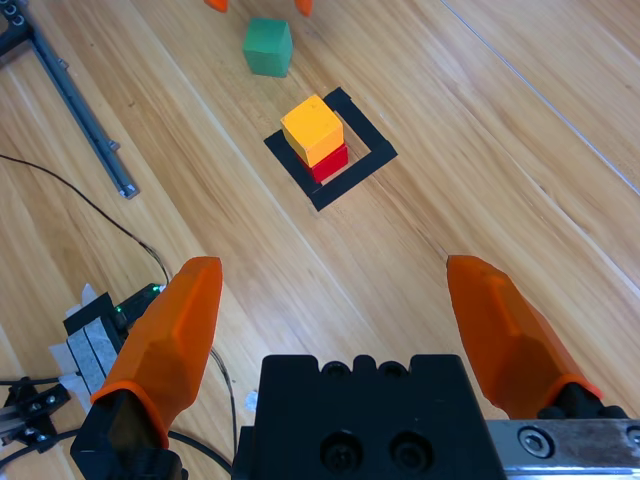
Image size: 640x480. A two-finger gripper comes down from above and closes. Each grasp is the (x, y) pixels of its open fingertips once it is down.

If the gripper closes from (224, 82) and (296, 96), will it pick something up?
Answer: No

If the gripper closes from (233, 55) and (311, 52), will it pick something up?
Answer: Yes

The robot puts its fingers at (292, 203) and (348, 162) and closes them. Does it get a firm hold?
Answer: No

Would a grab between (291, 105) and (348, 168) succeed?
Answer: Yes

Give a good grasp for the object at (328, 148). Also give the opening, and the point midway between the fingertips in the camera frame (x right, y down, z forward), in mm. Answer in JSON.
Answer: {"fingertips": [[288, 160], [342, 119]], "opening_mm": 64, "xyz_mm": [-4, -101, 365]}

